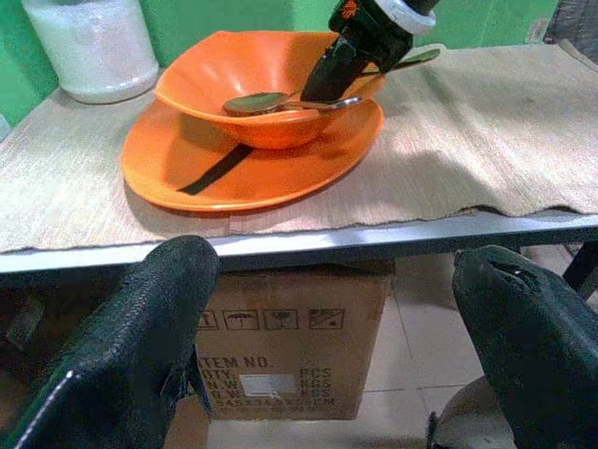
[request] what is distance between the black strip at pixel <220, 168> and pixel <378, 431>
Measure in cm.
[reply] 65.0
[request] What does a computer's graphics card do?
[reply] It processes and renders the images that are shown on the screen.
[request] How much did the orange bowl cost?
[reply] I can't tell the bowl's price from a photo.
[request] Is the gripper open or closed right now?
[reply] It's open.
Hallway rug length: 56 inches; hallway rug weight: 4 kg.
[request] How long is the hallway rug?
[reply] 56 inches.
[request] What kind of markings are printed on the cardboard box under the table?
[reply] Handling symbols and shipping text.
